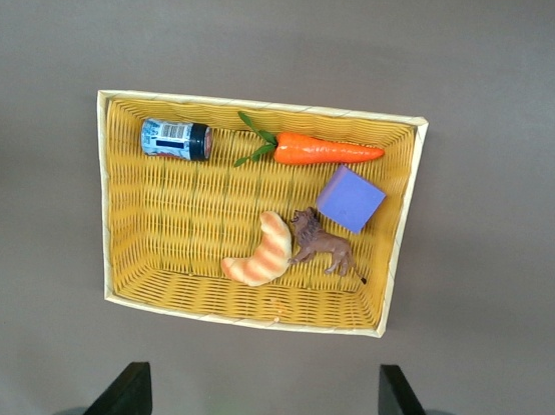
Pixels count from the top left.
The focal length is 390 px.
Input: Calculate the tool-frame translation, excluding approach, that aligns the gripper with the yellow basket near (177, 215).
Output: Left 15.2 cm, up 3.9 cm.
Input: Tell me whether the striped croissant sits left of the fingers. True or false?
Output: True.
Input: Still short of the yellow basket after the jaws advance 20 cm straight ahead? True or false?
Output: True.
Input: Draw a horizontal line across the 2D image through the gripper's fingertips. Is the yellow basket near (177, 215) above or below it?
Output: Above.
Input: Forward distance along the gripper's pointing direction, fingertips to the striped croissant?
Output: 36.2 cm.
